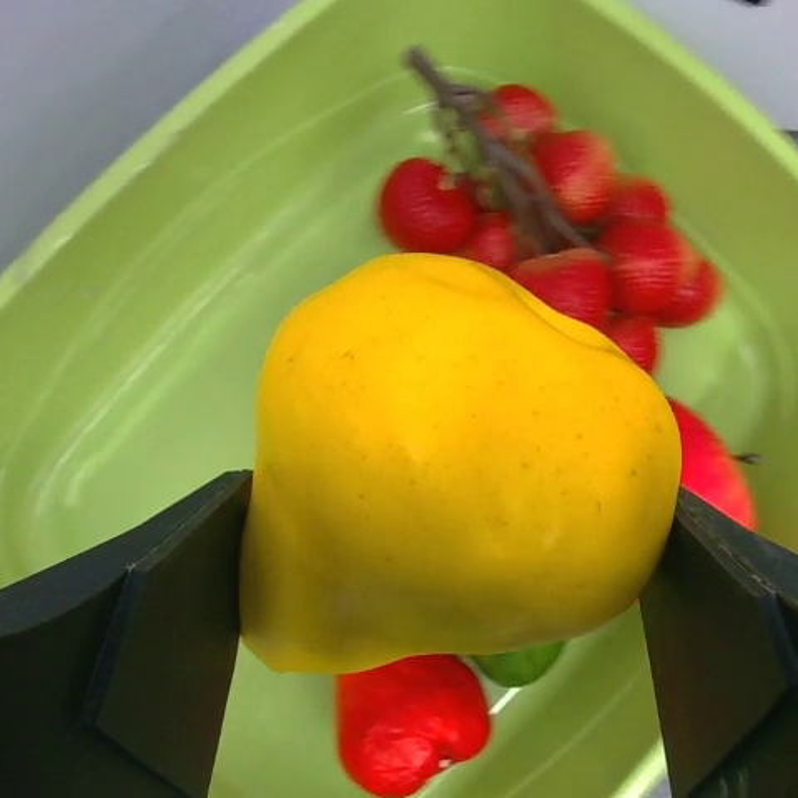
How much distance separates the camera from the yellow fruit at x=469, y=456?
roughly 9.8 centimeters
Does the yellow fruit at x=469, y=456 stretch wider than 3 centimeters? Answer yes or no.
yes
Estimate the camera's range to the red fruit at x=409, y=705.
roughly 26.1 centimeters
